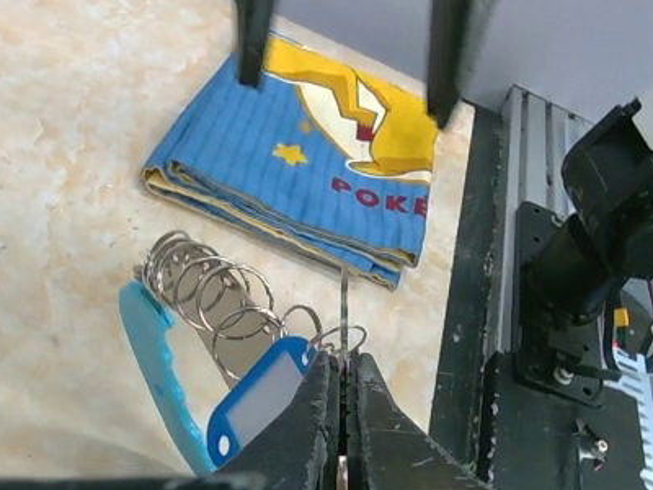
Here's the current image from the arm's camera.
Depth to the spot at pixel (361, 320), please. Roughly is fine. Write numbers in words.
four hundred twenty-two millimetres

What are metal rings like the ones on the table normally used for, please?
Holding keys or tags together

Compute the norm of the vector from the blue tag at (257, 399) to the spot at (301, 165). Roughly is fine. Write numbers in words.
three hundred twenty-one millimetres

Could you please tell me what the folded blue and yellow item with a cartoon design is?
It appears to be a folded cloth or towel with a cartoon print.

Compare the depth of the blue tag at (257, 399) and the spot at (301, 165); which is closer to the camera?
the blue tag

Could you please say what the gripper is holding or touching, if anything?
The gripper appears to be pinching a thin metal ring.

